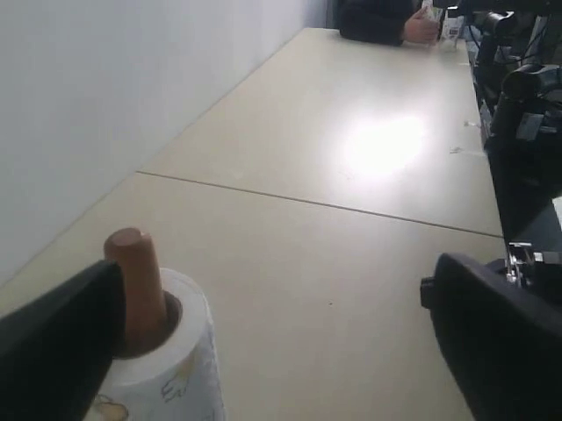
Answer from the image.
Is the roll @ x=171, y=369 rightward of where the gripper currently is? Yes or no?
No

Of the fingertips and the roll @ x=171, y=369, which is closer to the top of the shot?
The fingertips

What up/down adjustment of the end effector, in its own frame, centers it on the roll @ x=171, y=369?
3.5 inches down

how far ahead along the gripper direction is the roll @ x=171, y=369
2.8 inches

